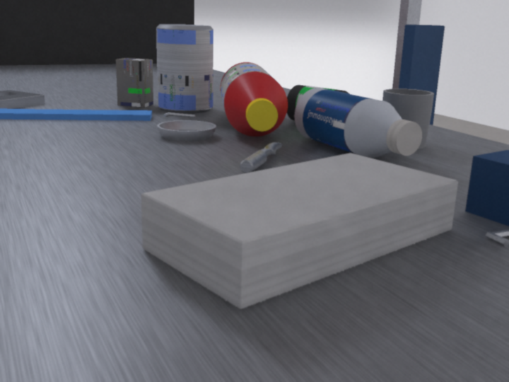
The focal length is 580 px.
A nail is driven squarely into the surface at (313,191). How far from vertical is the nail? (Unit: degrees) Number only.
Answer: 0
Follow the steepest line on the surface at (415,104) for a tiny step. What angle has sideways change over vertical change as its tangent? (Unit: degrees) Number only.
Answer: 1
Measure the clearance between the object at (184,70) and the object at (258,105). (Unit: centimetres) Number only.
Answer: 2
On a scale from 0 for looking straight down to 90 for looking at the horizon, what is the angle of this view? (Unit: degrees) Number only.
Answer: 73
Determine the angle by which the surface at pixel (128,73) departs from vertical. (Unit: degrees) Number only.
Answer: 0
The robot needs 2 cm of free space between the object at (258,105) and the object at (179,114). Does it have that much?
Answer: yes
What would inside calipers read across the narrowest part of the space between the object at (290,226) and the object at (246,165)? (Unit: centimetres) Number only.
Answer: 9
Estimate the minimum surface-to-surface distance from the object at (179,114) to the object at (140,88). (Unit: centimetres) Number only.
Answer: 6
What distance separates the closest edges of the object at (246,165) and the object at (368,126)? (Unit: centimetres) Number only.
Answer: 4
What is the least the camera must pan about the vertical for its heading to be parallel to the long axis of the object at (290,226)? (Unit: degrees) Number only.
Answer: 49
